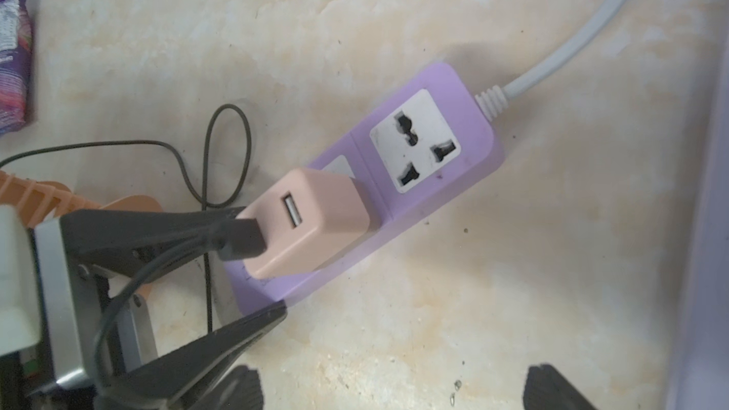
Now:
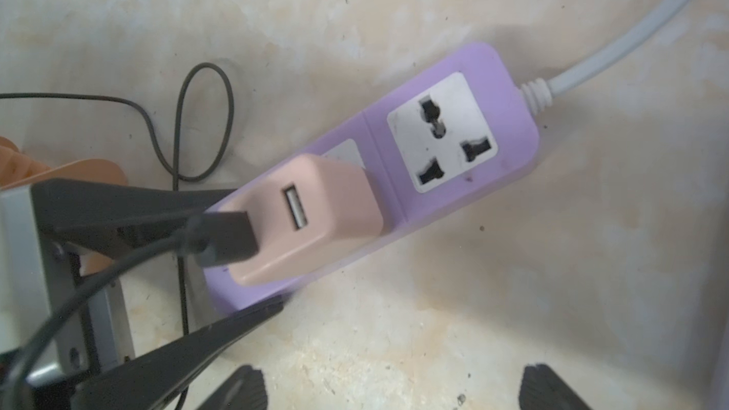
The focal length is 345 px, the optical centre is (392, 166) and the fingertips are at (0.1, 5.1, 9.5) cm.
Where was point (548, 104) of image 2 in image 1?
[505, 107]
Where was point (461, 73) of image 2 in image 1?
[426, 89]
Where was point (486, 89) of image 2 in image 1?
[448, 101]
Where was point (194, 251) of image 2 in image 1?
[216, 248]
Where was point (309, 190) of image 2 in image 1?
[301, 195]
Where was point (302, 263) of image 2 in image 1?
[303, 258]
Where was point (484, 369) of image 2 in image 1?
[476, 356]
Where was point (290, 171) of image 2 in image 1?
[286, 182]
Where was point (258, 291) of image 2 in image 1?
[275, 291]
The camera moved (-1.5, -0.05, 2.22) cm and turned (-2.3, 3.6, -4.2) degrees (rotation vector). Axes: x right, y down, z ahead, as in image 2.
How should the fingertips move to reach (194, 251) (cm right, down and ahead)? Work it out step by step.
Same point in image 1: (216, 248)
Lens distortion: small, but non-square pixels can throw off triangulation
Depth by eye ≈ 9.2 cm
Right of the camera ≈ -5.3 cm
Down from the camera ≈ 2.1 cm
From the fingertips = (right, down, depth) - fingertips = (-5.3, 2.1, 9.2) - (0.1, 5.1, 9.5) = (-5.4, -3.0, -0.3) cm
Between the fingers? no
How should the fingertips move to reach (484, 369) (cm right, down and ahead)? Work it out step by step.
Same point in image 1: (476, 356)
Lens distortion: small
Corrected for the turn = (476, 356) rotated by (2.3, -3.6, 4.2) degrees = (439, 341)
Shift in x = 439 - 484 = -45 px
Pixels from centre = 439 - 392 = 47 px
Depth = (focal length × move right - pixels from centre × move ahead) / shift = (345 × (-1.5) - 47 × 2.22) / (-45) = (-517.5 - 104.34) / (-45) = -621.84 / (-45) = 13.8 cm
Right of the camera ≈ 3.7 cm
Down from the camera ≈ 7.6 cm
From the fingertips = (right, down, depth) - fingertips = (3.7, 7.6, 13.8) - (0.1, 5.1, 9.5) = (3.6, 2.5, 4.3) cm
Between the fingers? no
